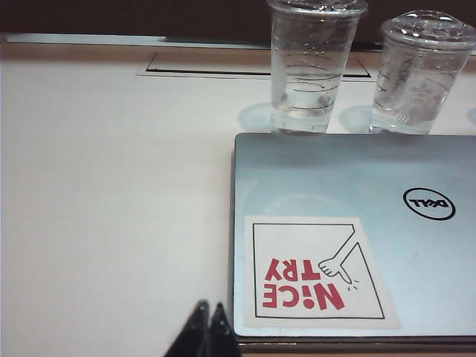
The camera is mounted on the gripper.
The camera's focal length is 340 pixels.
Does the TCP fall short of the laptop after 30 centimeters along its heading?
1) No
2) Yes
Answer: 1) No
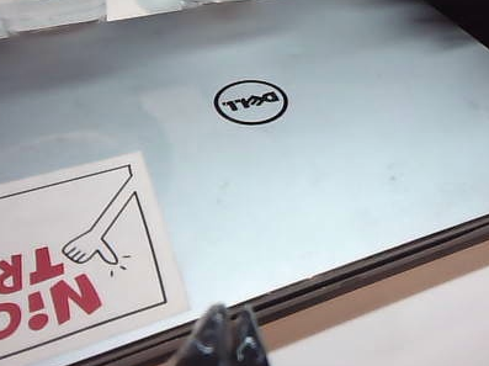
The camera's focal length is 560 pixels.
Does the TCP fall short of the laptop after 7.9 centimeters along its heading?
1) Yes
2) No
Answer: 1) Yes
